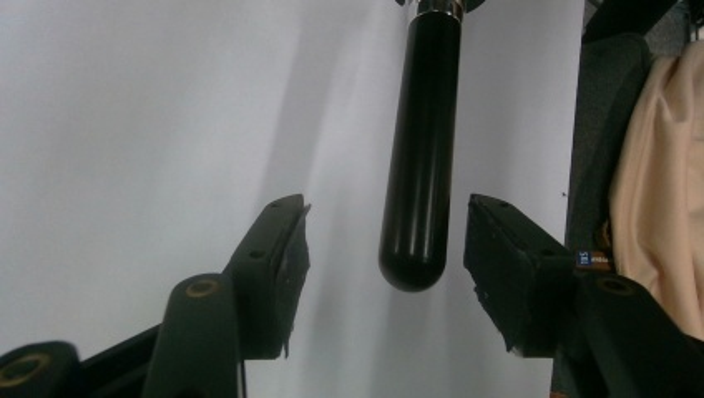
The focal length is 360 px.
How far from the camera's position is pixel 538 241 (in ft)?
0.248

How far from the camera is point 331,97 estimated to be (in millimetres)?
180

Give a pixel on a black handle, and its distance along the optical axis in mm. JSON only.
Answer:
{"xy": [420, 156], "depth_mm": 97}

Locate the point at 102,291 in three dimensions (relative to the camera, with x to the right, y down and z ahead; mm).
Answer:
(-103, 38, 147)

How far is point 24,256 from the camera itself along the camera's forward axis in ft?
0.483

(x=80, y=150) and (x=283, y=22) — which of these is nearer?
(x=80, y=150)

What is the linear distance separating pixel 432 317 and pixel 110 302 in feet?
0.447

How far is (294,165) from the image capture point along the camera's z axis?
0.170 m

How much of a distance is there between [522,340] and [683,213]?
0.693ft

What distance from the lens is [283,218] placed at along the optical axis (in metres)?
0.090

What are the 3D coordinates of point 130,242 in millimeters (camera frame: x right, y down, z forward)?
(-95, 19, 153)

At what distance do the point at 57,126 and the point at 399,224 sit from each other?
165 millimetres

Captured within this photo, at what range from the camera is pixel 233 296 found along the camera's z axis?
6.6 cm

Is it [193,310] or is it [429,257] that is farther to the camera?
[429,257]

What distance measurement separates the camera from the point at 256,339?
0.239ft

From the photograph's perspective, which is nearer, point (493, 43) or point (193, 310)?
point (193, 310)

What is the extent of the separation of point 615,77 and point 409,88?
0.809 ft

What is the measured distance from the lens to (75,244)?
150 mm
